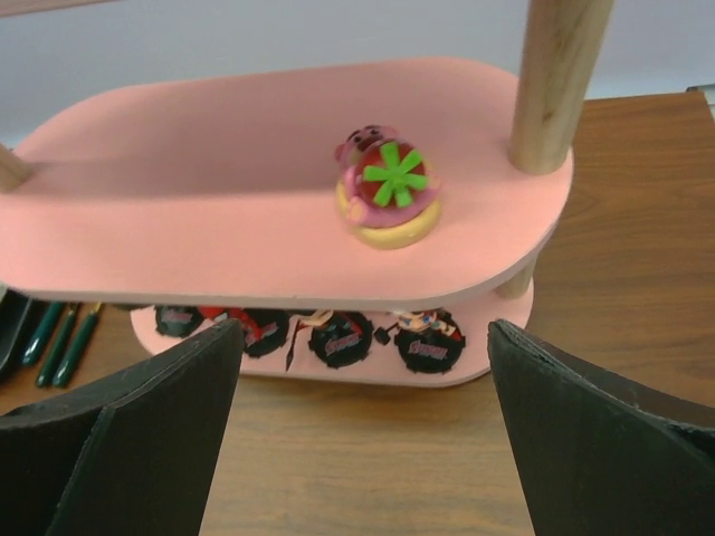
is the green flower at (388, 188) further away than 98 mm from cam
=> yes
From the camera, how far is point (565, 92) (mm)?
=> 184 mm
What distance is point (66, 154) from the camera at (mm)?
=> 315 mm
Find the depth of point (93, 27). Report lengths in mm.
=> 492 mm
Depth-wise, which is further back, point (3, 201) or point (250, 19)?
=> point (250, 19)
